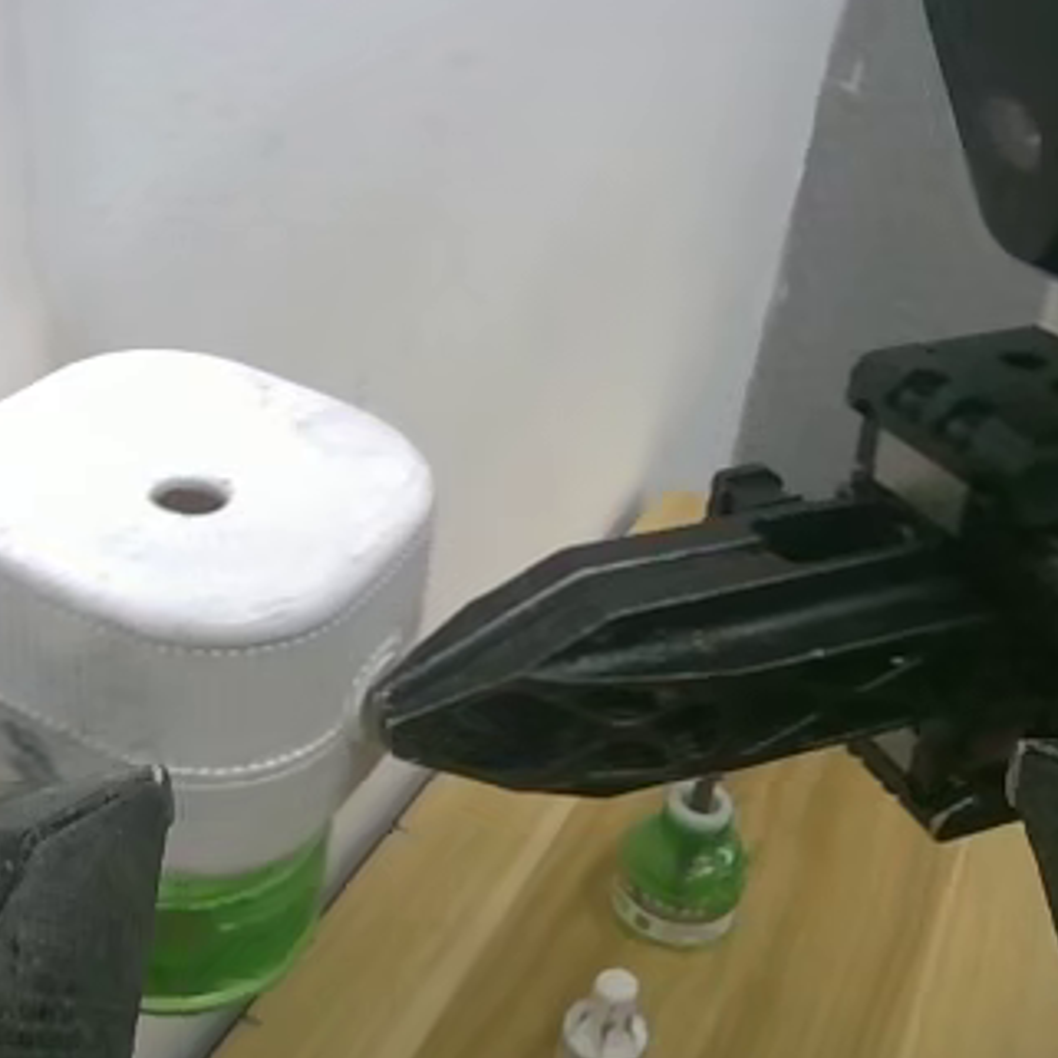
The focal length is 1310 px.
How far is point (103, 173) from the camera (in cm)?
22.2
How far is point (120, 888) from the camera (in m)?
0.100
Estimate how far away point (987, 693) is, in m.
0.162
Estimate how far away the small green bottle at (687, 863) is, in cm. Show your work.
Real span ≈ 4.2 cm
Edges: (617, 863), (746, 863)
Apparent span = 746 − 617 = 129 px
Depth = focal length × real span / apparent span = 1310 × 4.2 / 129 = 42.7 cm
